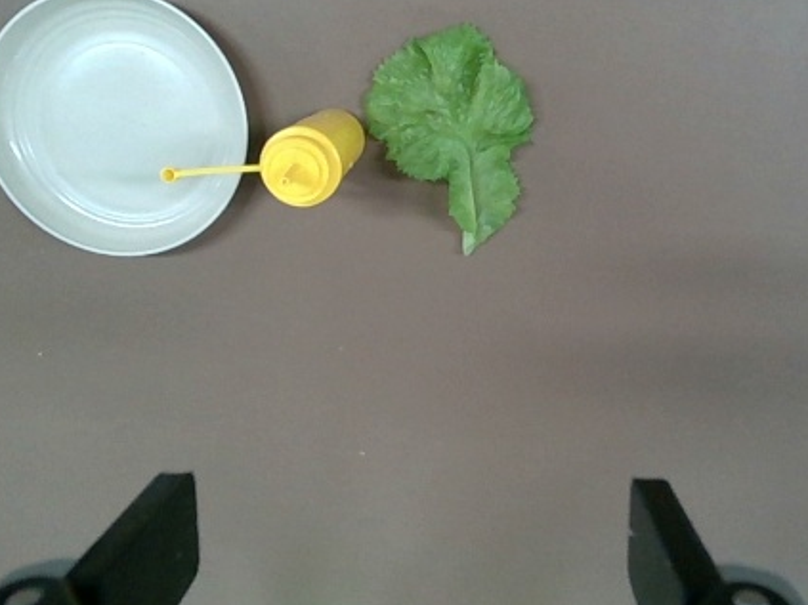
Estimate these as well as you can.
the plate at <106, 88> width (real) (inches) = 7.7
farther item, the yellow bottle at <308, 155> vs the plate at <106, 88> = plate
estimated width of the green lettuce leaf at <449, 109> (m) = 0.141
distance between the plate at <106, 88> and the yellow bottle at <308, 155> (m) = 0.234
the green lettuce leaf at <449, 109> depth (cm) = 55.3
